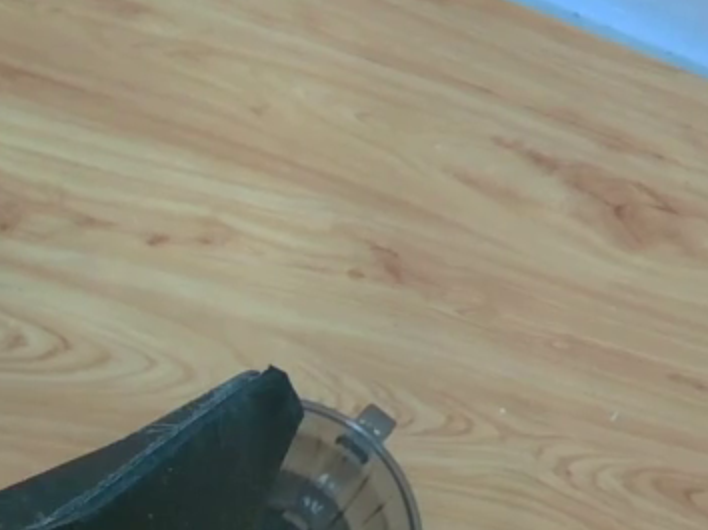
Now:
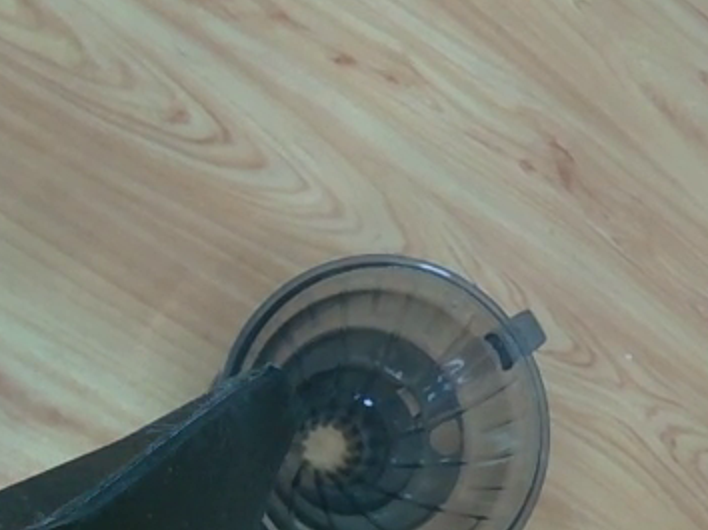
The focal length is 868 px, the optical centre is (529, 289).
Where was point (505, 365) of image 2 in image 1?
[362, 459]
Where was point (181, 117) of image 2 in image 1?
[18, 341]
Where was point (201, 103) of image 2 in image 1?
[33, 322]
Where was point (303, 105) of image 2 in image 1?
[129, 292]
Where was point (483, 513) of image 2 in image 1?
out of view
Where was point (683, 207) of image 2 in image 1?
[512, 261]
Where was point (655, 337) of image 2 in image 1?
[521, 384]
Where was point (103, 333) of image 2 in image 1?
out of view
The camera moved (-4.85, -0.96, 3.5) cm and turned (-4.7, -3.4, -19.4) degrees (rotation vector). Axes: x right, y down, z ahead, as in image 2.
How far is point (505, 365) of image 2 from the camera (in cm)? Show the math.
In image 1: (362, 459)
Lens distortion: small
Without the rotation = (362, 459) rotated by (4.7, 3.4, 19.4) degrees = (381, 331)
Disparity in x = 381 − 505 = -124 px
Pixels from centre = 381 − 529 = -148 px
Depth = (focal length × move right − pixels from centre × move ahead) / disparity = (868 × (-4.85) − (-148) × 3.5) / (-124) = (-4209.8 − (-518)) / (-124) = -3691.8 / (-124) = 29.8 cm
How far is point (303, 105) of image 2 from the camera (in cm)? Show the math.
In image 1: (129, 292)
Lens distortion: small
Without the rotation = (129, 292) rotated by (4.7, 3.4, 19.4) degrees = (219, 100)
Disparity in x = 219 − 303 = -84 px
Pixels from centre = 219 − 529 = -310 px
Depth = (focal length × move right − pixels from centre × move ahead) / disparity = (868 × (-4.85) − (-310) × 3.5) / (-84) = (-4209.8 − (-1085)) / (-84) = -3124.8 / (-84) = 37.2 cm
